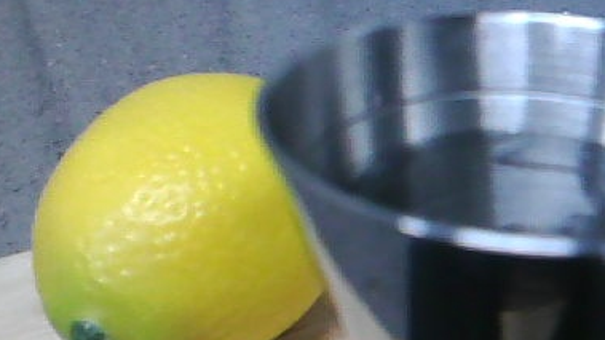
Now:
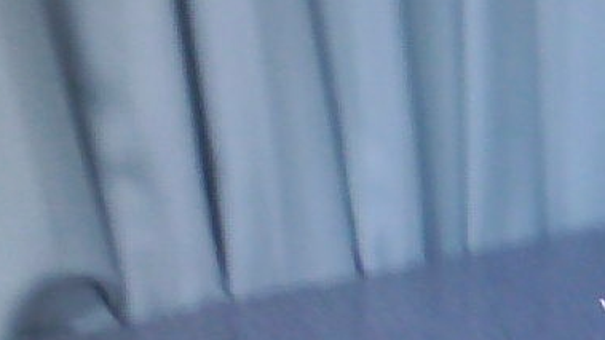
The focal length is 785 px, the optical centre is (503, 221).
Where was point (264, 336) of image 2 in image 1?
[48, 30]
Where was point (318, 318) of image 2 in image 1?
[139, 14]
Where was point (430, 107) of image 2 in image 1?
out of view
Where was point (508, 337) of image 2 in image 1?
hidden
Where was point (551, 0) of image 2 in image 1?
out of view
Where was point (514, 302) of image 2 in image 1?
[434, 5]
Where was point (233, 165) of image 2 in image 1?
out of view
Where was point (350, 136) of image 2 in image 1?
out of view
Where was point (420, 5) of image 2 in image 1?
out of view
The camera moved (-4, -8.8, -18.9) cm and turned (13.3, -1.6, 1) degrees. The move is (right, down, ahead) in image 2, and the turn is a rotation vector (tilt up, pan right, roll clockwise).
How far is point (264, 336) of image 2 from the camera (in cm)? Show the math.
In image 1: (48, 30)
Lens distortion: too large to triangulate
Depth by eye ≈ 63.2 cm
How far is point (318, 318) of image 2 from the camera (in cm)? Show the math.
In image 1: (139, 14)
Lens distortion: small
Corrected for the turn = (139, 14) rotated by (-13.3, 1.6, -1) degrees = (175, 208)
Parallax in x = 175 - 318 = -143 px
Pixels from centre = 175 - 503 = -328 px
Depth = (focal length · move right - pixels from centre · move ahead) / parallax = (785 · (-4) - (-328) · (-18.9)) / (-143) = (-3140 - 6199.2) / (-143) = -9339.2 / (-143) = 65.3 cm
